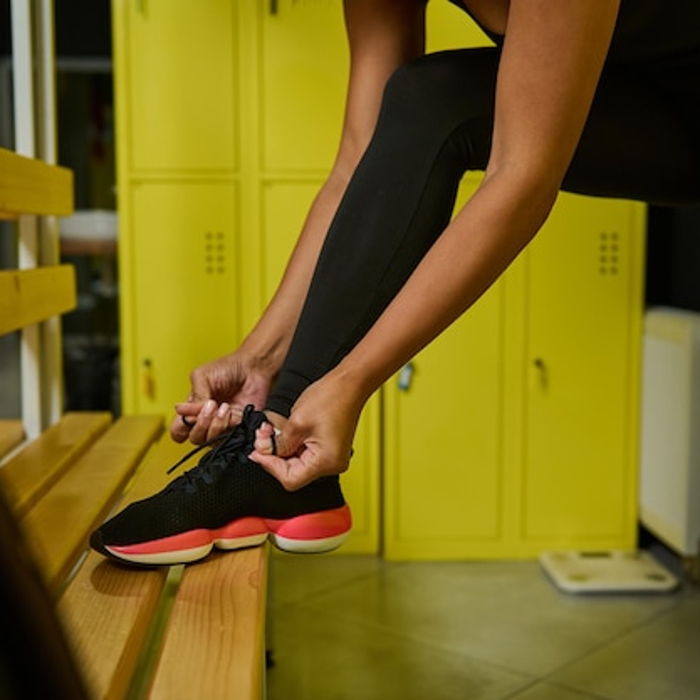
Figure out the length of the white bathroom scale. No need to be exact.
roughly 0.3 m
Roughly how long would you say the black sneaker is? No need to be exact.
roughly 0.3 m
